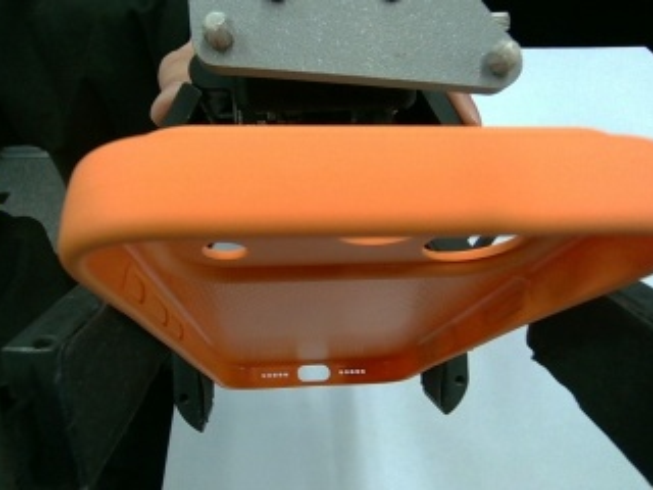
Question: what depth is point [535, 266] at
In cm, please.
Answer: 6.9cm

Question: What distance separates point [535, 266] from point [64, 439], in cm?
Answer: 7.4cm

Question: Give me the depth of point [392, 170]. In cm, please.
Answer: 4.2cm

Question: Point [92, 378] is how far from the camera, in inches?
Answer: 2.6in

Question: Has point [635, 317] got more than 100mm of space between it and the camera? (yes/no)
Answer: no

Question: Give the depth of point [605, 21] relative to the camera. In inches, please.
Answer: 43.4in

